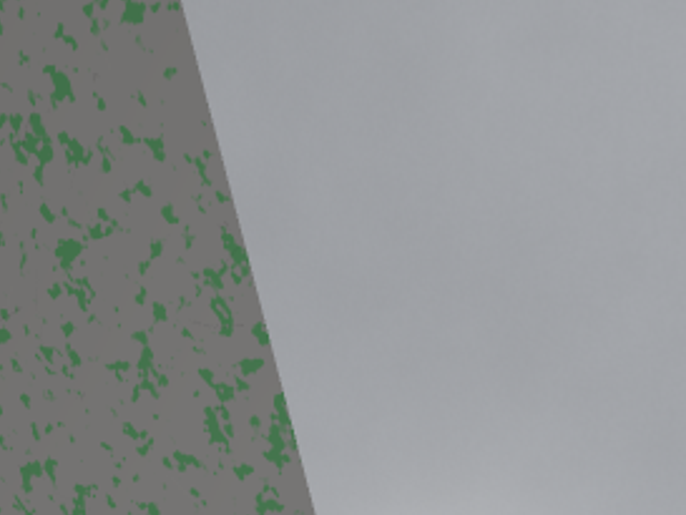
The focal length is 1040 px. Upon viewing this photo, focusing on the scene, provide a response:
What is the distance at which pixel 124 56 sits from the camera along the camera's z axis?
0.296 m

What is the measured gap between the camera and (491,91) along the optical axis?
14.4 centimetres

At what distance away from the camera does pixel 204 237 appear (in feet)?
0.954

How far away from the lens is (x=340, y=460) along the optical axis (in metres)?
0.173

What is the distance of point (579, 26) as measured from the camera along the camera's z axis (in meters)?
0.135
